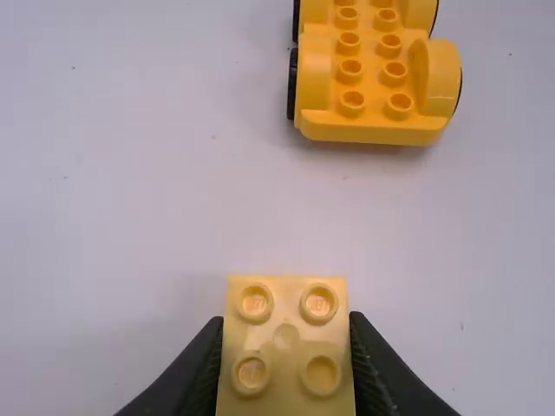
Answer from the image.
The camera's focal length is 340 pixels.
The camera is separated from the yellow block at (285, 347) by eighty-one millimetres.
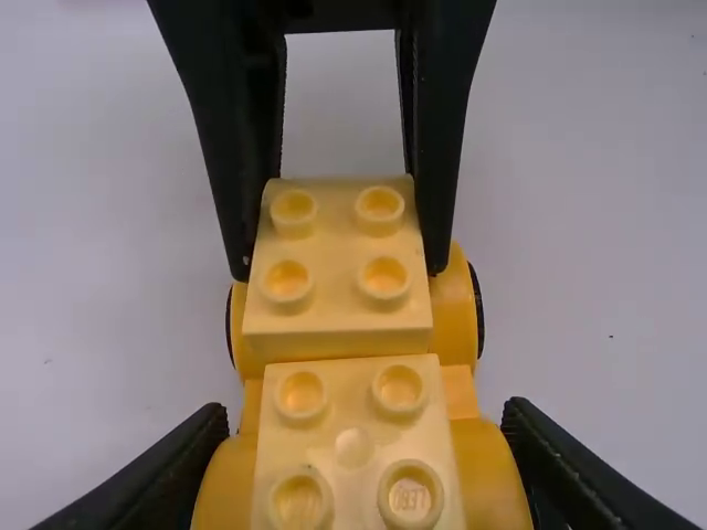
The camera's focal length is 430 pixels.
The camera is separated from the square yellow brick at (354, 443) by sixty-nine millimetres.
